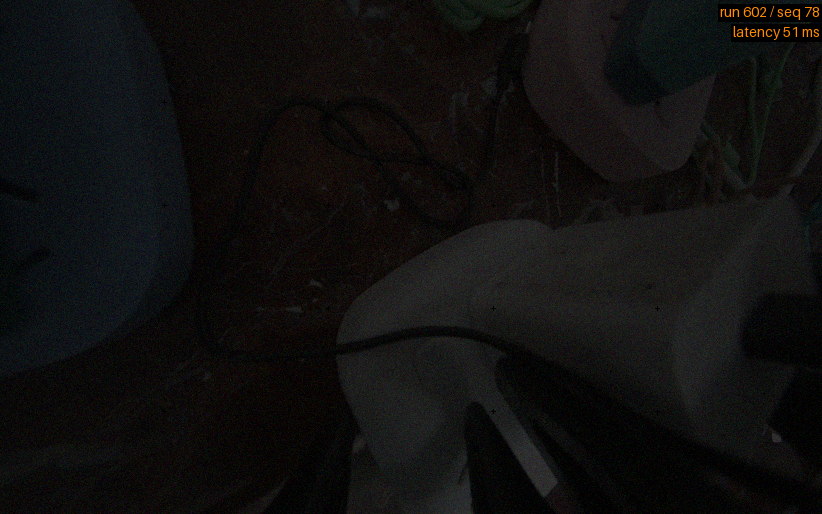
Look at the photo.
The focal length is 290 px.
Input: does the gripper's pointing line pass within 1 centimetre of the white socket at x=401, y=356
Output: No
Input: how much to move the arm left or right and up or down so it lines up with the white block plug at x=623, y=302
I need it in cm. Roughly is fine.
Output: 4 centimetres to the right, 6 centimetres up
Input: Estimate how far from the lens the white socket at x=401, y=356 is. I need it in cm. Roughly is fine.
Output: Approximately 9 centimetres
